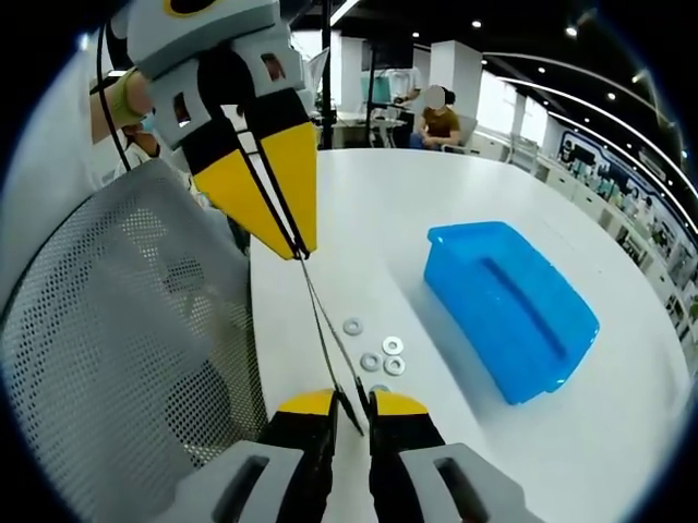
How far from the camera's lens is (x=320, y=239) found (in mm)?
271

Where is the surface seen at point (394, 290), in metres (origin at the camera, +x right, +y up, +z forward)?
(0.040, -0.011, 0.215)

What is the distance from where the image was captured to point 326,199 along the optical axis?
35.2 cm

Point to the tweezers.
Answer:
(329, 327)

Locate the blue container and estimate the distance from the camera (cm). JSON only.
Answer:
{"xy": [513, 305], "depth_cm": 19.8}

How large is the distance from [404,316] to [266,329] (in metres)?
0.116

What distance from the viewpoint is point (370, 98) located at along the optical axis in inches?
56.65

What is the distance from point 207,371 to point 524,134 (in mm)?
6834

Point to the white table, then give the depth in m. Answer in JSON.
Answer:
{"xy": [360, 217], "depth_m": 0.313}

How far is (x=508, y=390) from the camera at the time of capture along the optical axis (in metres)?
0.128

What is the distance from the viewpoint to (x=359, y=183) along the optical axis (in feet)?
1.344

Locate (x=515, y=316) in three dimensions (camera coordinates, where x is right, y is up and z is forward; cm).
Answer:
(16.4, -3.8, 18.8)

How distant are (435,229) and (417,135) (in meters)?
2.171

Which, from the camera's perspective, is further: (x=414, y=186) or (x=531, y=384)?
(x=414, y=186)

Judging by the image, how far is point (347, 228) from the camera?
0.952 ft

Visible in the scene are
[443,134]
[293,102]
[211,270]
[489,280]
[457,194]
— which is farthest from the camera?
[443,134]

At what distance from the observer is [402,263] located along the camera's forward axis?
24.4 cm

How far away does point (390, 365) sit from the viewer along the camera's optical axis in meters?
0.160

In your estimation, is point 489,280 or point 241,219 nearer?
point 241,219

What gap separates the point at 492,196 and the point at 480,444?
1.641 ft
